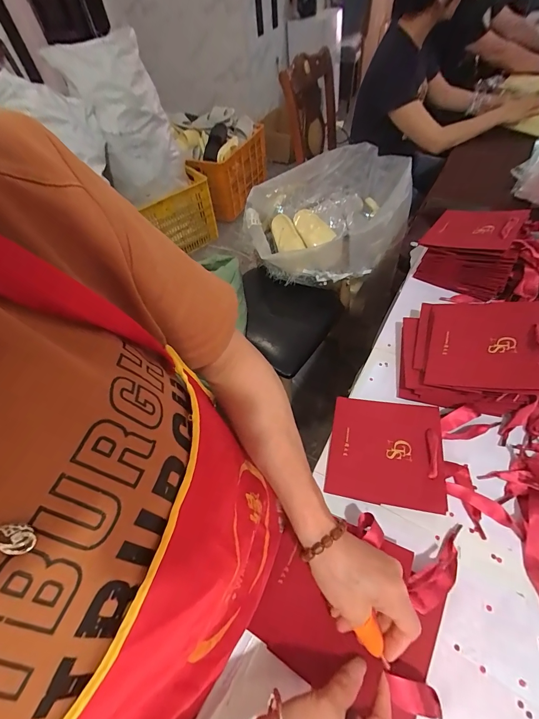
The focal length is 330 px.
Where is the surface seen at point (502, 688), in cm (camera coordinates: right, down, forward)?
(21.6, 30.5, 30.5)

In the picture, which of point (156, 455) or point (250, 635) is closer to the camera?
point (156, 455)

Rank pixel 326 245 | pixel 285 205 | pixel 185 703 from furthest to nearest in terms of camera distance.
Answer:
pixel 285 205
pixel 326 245
pixel 185 703

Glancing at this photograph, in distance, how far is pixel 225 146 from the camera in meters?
2.36

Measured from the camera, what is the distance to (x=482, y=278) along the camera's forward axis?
0.57m

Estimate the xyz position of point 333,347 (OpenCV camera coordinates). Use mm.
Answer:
(336, -63, 1734)

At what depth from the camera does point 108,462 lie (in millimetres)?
147

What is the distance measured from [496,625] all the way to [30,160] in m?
0.53

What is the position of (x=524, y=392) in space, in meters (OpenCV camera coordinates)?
(0.308, 0.039, 0.396)

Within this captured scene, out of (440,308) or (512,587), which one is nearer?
(512,587)

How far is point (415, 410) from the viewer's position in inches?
17.84

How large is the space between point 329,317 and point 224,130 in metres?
1.83

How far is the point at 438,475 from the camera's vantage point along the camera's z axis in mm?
396

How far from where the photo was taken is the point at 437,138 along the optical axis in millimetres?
1205

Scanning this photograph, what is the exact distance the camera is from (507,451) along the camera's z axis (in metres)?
0.43

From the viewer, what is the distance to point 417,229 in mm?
995

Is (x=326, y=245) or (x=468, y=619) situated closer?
(x=468, y=619)

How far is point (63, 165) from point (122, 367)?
10.5 cm

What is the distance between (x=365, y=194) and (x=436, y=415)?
1.28m

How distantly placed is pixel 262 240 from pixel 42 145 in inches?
43.86

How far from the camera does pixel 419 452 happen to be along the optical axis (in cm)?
42.1

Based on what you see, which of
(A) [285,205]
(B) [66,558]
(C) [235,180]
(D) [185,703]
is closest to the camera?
(B) [66,558]

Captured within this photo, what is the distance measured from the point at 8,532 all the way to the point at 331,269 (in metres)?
1.11
